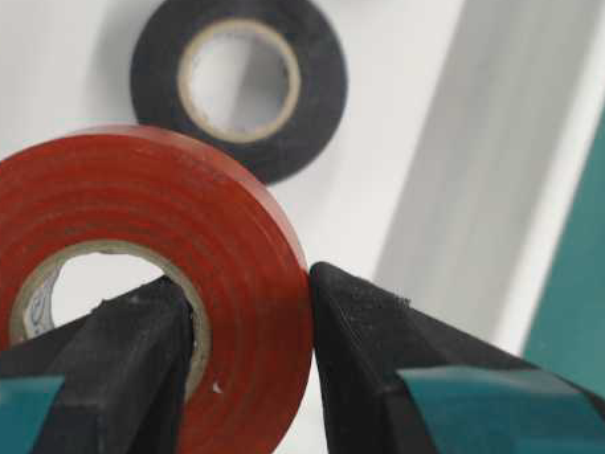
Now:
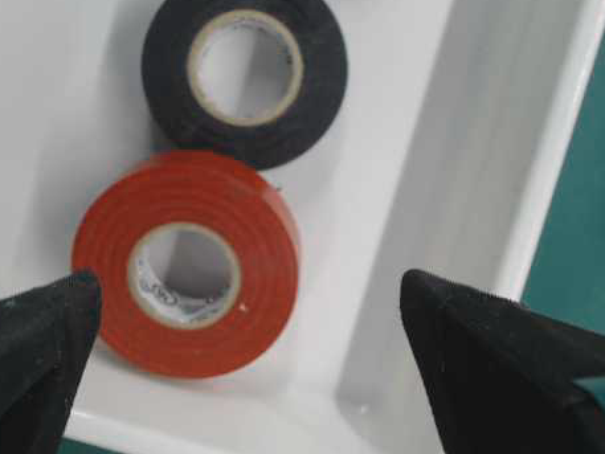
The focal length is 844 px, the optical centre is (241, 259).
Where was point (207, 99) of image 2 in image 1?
[197, 113]
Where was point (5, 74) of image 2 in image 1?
out of view
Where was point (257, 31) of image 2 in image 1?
[252, 42]
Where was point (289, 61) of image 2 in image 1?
[285, 74]
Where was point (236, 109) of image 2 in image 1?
[228, 124]
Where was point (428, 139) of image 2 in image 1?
[429, 159]
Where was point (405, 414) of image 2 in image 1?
hidden
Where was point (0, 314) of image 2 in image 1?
on the gripper
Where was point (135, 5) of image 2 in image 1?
[125, 11]
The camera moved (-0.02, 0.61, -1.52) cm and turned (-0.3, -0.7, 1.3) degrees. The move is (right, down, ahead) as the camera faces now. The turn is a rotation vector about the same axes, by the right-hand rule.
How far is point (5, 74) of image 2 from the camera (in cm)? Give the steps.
Same point in image 1: out of view, so can't triangulate
Estimated depth ~ 29.3 cm
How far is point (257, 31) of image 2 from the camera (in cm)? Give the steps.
Same point in image 1: (252, 42)
Lens distortion: small
Corrected for the turn = (252, 42) rotated by (0.3, 0.7, -1.3) degrees = (257, 37)
Shift in y = 37 - 31 = 6 px, too small to triangulate
Estimated depth ~ 28.6 cm
